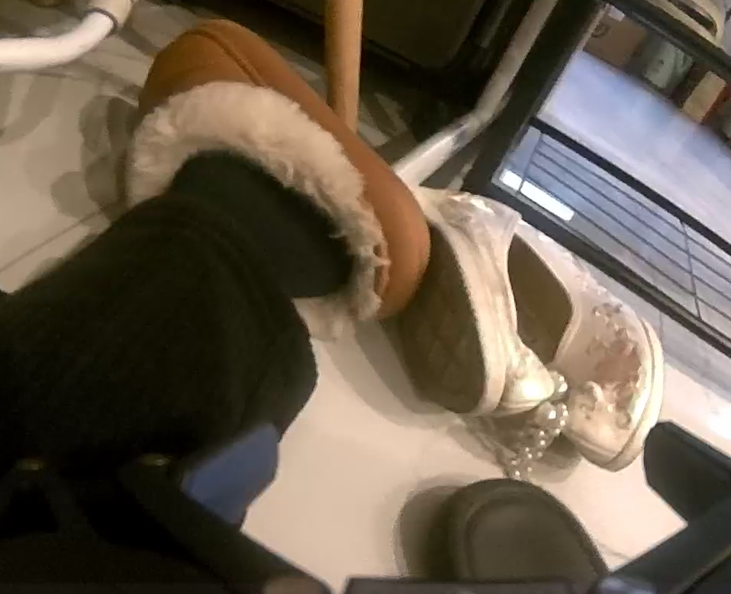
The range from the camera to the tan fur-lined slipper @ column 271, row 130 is 29.0 cm.
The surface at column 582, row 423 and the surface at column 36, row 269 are 33.1 cm apart.
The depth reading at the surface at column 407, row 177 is 38.2 cm.
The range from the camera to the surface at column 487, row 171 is 45.9 cm.
